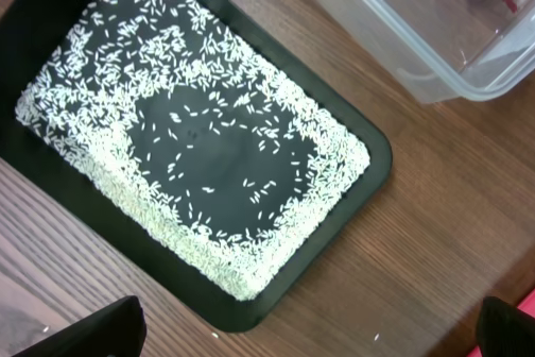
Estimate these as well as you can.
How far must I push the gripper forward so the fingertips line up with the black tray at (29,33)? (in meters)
about 0.208 meters

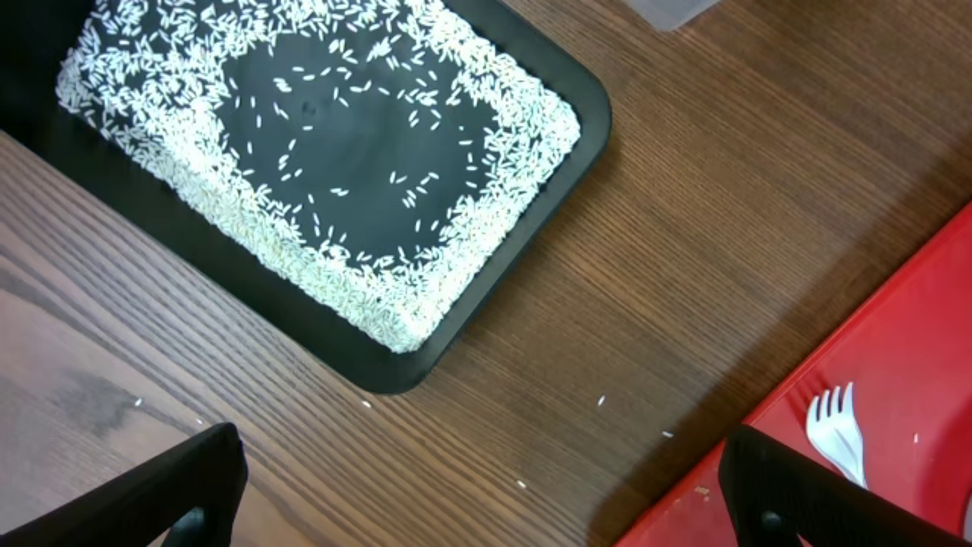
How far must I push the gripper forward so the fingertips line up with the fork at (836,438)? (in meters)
about 0.136 meters

